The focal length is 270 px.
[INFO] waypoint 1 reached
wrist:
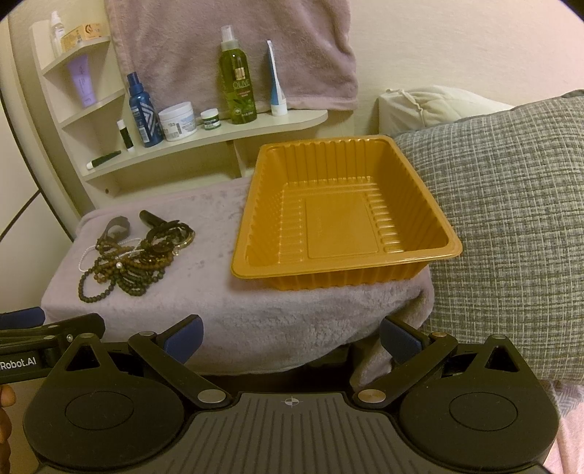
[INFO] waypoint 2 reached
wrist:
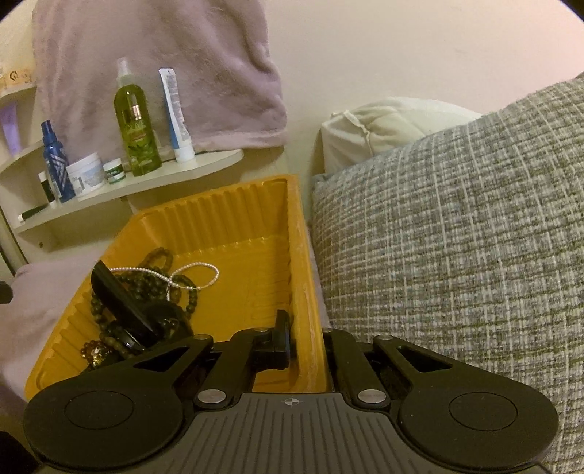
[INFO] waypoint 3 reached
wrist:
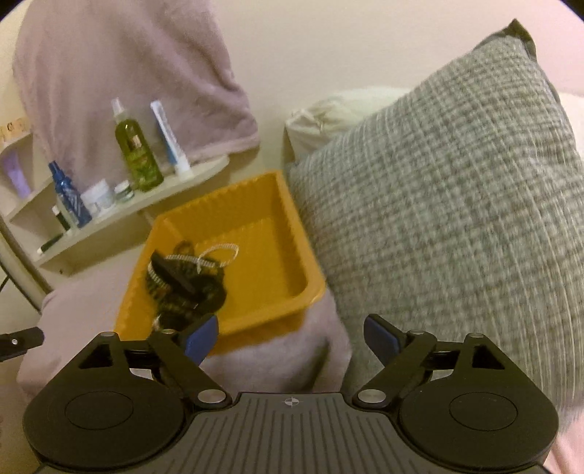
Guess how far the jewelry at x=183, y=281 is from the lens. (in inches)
11.0in
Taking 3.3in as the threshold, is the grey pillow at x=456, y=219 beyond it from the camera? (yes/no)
Yes
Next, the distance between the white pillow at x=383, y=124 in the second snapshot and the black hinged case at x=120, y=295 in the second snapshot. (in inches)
12.1in
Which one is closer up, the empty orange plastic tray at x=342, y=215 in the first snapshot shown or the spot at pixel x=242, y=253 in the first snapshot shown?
The spot at pixel x=242, y=253 in the first snapshot shown
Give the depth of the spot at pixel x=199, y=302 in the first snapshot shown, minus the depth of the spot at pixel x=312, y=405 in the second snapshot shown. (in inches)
9.4in
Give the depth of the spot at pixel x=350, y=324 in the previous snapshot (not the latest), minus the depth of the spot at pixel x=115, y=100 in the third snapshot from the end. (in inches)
-7.9in
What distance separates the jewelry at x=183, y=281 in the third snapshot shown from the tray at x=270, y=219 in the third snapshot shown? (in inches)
7.2in
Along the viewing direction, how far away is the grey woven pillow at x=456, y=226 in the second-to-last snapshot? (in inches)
6.3in
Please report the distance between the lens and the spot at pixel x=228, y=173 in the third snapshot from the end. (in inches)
19.9in
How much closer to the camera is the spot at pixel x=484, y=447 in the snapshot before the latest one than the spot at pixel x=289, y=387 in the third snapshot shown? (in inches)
10.8in
